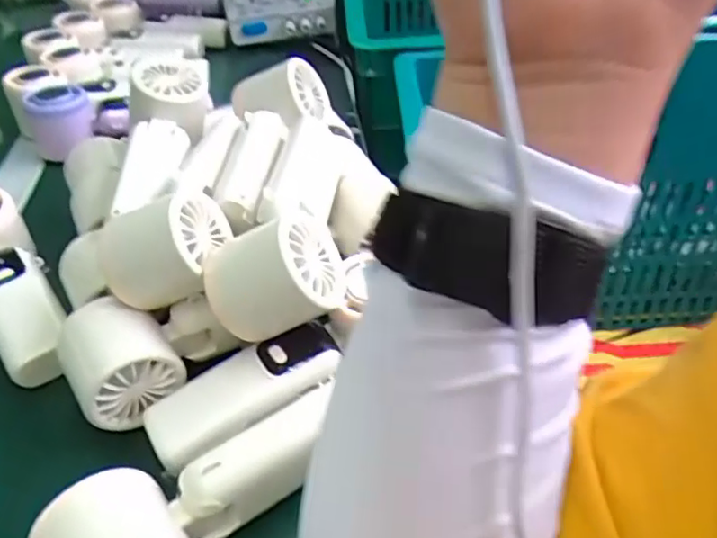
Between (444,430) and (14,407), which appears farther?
(14,407)

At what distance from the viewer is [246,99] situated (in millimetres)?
430

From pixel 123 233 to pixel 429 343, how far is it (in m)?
0.229

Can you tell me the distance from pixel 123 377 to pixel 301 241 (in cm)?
11.7

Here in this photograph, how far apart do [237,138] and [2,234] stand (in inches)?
6.93

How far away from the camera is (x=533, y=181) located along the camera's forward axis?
14.1 centimetres

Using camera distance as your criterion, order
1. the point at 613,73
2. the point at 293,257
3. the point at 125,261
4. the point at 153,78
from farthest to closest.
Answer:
the point at 153,78 → the point at 125,261 → the point at 293,257 → the point at 613,73

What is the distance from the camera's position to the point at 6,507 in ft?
1.167

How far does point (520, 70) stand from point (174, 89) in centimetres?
36.5

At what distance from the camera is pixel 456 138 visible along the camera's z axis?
0.476 ft

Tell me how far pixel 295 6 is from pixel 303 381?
22.02 inches

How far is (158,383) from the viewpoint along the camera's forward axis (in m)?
0.328

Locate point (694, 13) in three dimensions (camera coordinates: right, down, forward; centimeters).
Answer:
(7.6, -5.8, 13.8)

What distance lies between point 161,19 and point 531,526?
2.597 feet

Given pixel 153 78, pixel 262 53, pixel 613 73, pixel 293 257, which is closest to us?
pixel 613 73

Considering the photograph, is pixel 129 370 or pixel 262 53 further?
pixel 262 53

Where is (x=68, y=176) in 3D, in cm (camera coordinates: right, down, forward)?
(-22.9, -7.3, 48.0)

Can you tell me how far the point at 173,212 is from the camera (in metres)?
0.316

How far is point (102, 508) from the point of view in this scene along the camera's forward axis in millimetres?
246

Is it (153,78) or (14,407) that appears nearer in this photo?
(14,407)

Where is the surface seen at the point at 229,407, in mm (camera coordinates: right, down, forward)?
(-65, 70, 308)

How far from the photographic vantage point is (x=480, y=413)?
0.146m

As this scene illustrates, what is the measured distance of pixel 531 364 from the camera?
15.0 cm
